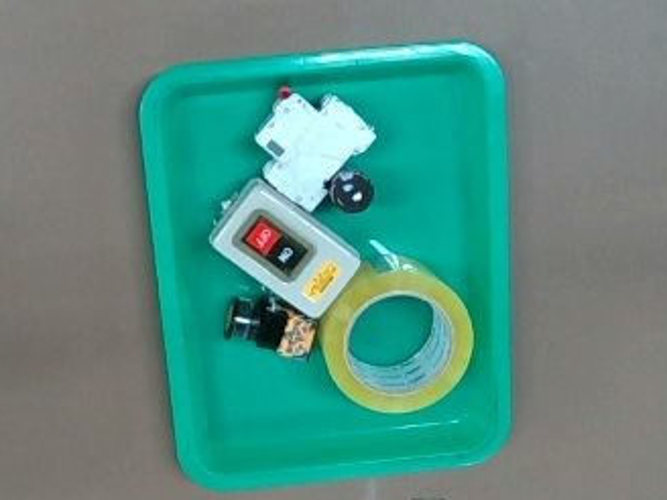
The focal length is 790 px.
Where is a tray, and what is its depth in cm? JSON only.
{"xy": [261, 419], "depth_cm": 64.1}
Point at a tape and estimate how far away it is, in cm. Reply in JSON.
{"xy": [397, 389], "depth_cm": 59.7}
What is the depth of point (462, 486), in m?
0.66
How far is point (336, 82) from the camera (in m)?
0.58
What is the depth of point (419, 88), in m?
0.59
